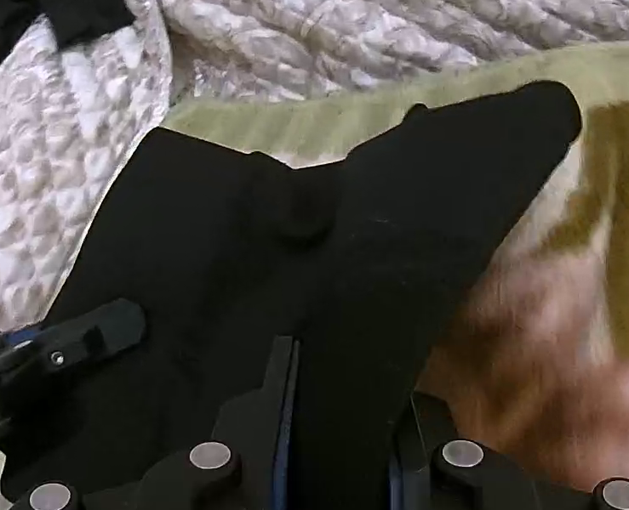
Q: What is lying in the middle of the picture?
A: A piece of black fabric, likely a garment
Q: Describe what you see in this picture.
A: A piece of black fabric, which looks like a garment, lies on a patterned green, brown and pink cloth beside a whitish quilted cover, with dark gripper parts in front.
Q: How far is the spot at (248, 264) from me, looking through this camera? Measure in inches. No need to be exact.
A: About 7 inches
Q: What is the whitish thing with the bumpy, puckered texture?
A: A quilted bed cover
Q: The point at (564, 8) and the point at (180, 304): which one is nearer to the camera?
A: The point at (180, 304)
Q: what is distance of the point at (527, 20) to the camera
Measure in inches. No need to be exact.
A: About 12 inches
